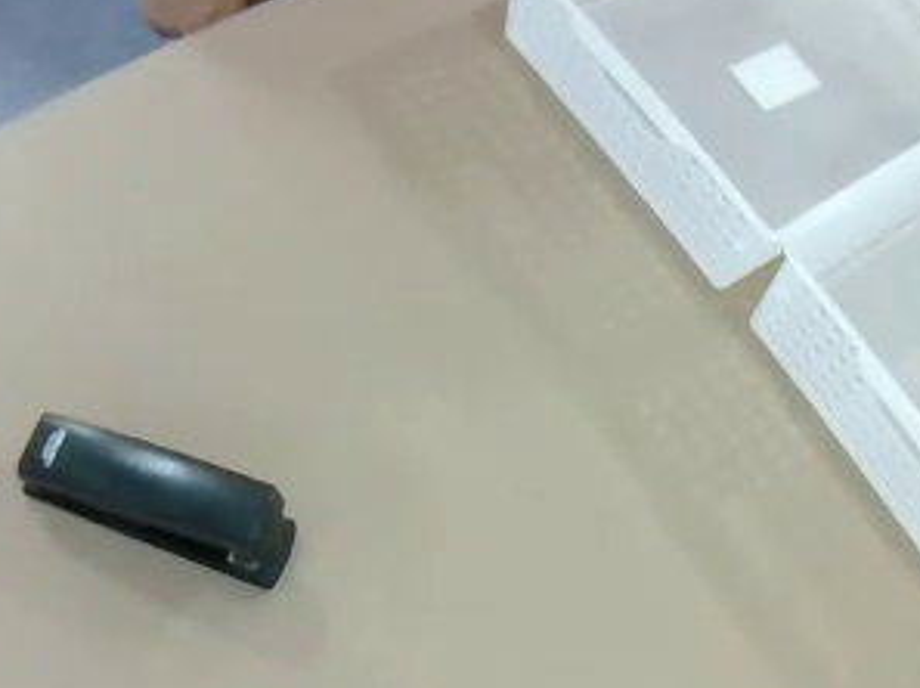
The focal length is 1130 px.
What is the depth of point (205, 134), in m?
0.551
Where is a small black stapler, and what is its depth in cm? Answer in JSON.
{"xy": [187, 506], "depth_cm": 43.3}
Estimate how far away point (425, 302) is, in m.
0.540
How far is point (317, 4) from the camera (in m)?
0.589
